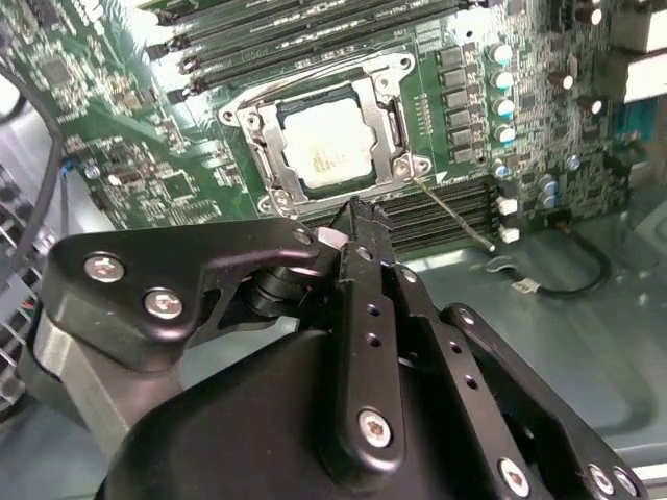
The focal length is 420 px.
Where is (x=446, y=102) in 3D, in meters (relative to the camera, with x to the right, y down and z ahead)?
(0.058, -0.074, 0.208)

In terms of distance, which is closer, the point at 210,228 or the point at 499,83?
the point at 210,228

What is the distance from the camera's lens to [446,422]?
0.249 ft

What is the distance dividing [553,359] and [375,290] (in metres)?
0.130

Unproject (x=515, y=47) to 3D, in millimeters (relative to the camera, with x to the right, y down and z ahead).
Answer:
(89, -97, 198)

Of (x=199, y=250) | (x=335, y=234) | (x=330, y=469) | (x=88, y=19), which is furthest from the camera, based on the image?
(x=88, y=19)

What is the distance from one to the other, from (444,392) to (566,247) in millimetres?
198

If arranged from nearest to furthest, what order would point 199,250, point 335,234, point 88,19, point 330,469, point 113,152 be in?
point 330,469, point 199,250, point 335,234, point 88,19, point 113,152

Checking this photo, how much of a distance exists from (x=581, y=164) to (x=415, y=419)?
8.44 inches

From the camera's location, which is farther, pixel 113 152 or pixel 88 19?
pixel 113 152

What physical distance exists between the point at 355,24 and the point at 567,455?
0.187 m

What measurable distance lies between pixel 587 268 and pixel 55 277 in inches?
9.42

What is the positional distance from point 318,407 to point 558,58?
211 millimetres

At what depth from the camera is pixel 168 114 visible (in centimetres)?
21.6

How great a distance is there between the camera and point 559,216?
0.251 m

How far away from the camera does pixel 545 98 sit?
21.1cm

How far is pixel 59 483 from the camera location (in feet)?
0.663

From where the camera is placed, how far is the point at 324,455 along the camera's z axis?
61 mm

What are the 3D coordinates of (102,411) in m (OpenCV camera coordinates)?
(-0.035, 0.025, 0.063)

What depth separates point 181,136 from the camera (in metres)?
0.223

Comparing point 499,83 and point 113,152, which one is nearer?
point 499,83

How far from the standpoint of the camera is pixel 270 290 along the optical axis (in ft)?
0.348

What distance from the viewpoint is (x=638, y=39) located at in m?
0.176
